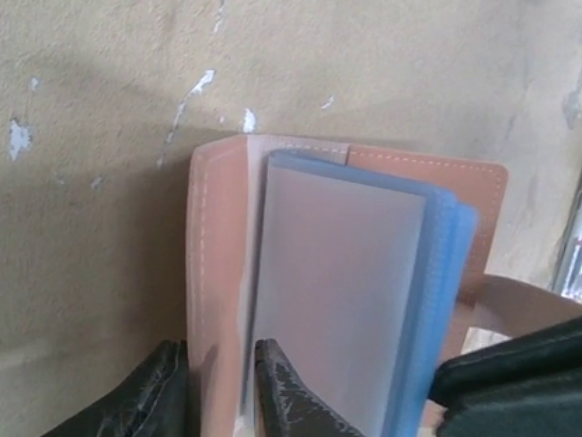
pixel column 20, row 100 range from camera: 5.1 in
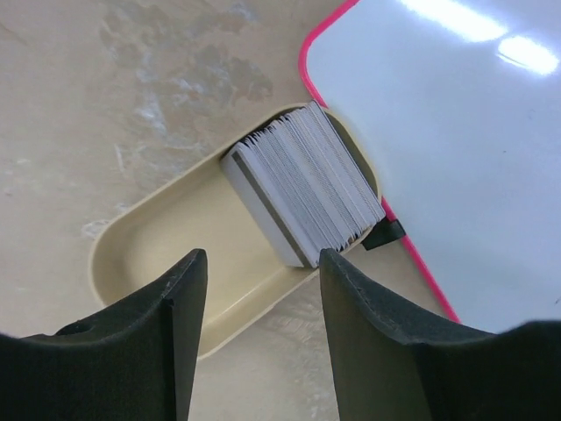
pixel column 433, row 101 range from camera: 9.6 in
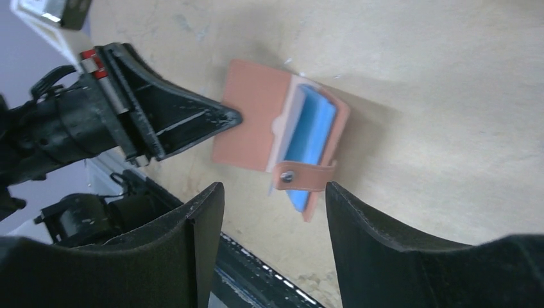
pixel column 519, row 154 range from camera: 7.1 in
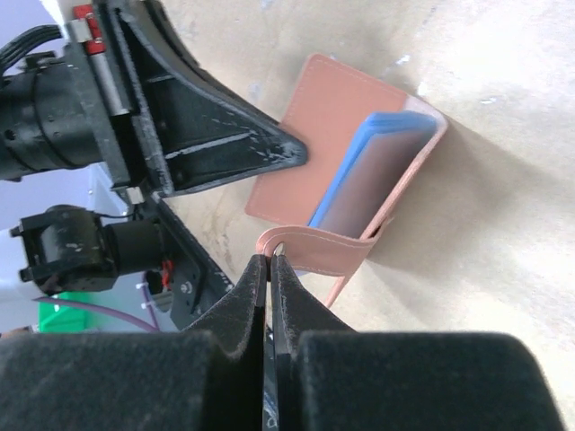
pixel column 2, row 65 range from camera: 7.8 in
